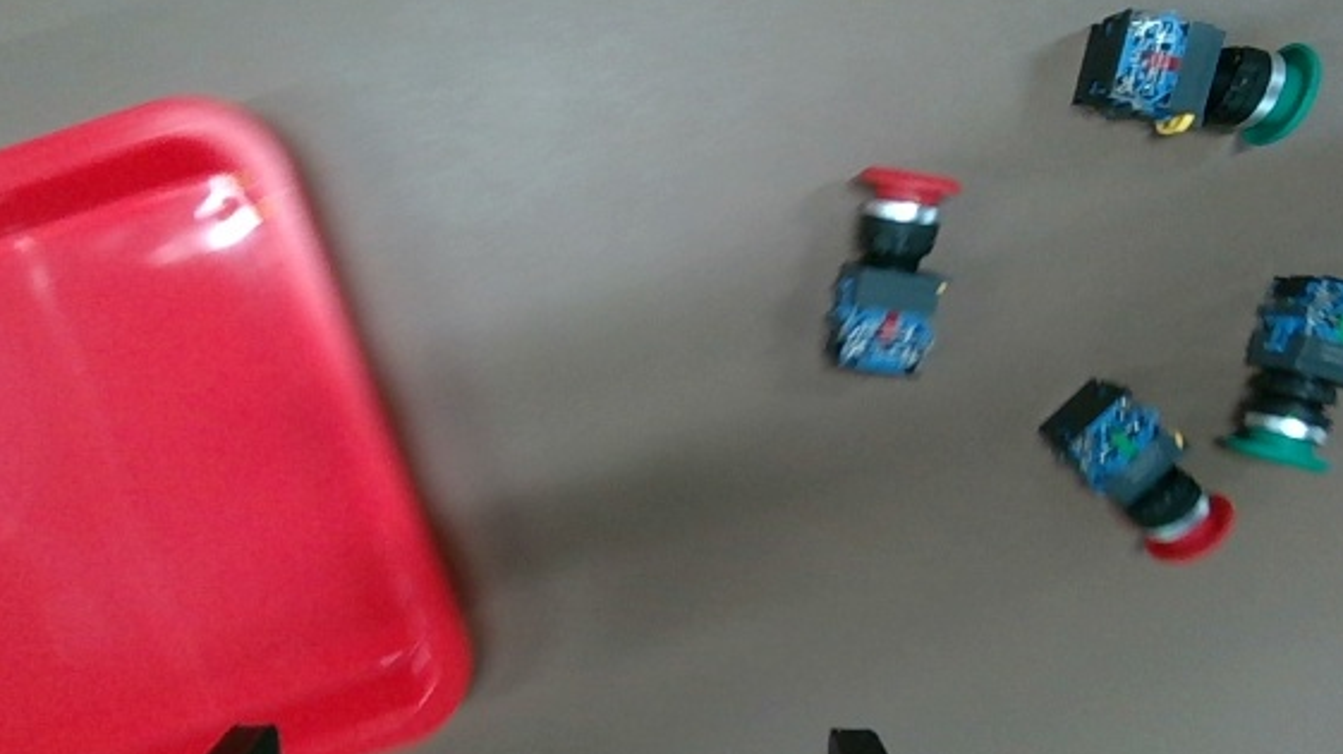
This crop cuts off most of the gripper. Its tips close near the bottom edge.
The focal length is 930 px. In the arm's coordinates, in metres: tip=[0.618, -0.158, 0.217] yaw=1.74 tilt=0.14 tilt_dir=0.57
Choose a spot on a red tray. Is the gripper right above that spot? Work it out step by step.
Red tray: at (84, 463)
Where the gripper would land: (560, 433)
Error right in the picture ≈ -0.193 m
Error up in the picture ≈ -0.005 m
Picture right, in the arm's axes = (cos(yaw), sin(yaw)) = (cos(1.74), sin(1.74)) = (-0.168, 0.986)
Picture up, in the arm's axes = (-sin(yaw), cos(yaw)) = (-0.986, -0.168)
Move = error right × picture right + error up × picture up = -0.193 × (-0.168, 0.986) + (-0.005) × (-0.986, -0.168) = (0.037, -0.189) m
New position = tip + move = (0.618, -0.158) + (0.037, -0.189) = (0.655, -0.347) m
Distance to move = √(0.037² + (-0.189)²) = 0.193 m
Lined up (within 0.02 m)? 0.193 ≥ 0.02, so no
